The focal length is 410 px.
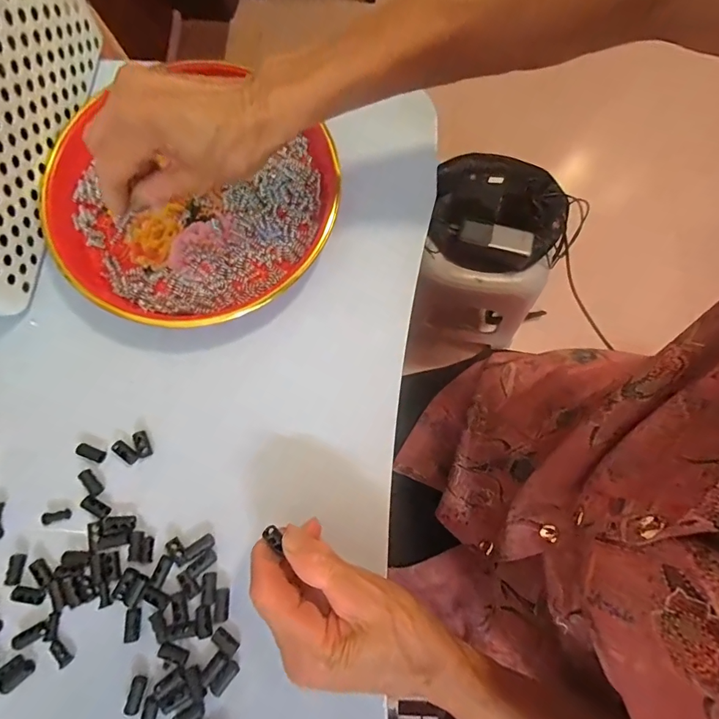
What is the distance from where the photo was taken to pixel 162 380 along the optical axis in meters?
0.308

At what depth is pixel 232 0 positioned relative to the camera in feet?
4.455

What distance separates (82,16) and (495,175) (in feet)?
2.061

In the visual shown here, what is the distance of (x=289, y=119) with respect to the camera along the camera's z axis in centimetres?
24.6

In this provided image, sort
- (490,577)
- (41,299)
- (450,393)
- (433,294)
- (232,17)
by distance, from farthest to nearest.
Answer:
(232,17) → (433,294) → (450,393) → (490,577) → (41,299)

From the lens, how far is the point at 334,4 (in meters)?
1.430

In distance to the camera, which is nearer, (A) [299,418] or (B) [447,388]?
(A) [299,418]

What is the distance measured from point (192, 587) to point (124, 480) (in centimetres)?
8.8

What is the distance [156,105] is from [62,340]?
7.52 inches

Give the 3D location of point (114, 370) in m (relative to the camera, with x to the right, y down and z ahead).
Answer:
(-0.185, 0.009, 0.309)

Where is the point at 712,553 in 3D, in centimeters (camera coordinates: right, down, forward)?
(14.3, 7.8, 16.5)

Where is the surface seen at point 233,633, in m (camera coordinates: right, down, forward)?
(-0.081, 0.175, 0.263)

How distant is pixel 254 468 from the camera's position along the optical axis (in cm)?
31.2

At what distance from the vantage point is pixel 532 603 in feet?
1.119

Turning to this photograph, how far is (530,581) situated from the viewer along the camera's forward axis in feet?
1.125

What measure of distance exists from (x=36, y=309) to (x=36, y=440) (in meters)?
0.101

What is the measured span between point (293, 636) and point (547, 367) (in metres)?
0.356

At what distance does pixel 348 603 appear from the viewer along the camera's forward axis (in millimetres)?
215

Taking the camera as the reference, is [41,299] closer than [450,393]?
Yes

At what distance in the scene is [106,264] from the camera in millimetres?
319

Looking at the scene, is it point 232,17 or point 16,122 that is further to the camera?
point 232,17

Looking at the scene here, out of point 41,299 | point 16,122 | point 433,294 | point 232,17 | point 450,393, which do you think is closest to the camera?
point 16,122

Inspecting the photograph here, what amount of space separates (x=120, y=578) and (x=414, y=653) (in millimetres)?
194
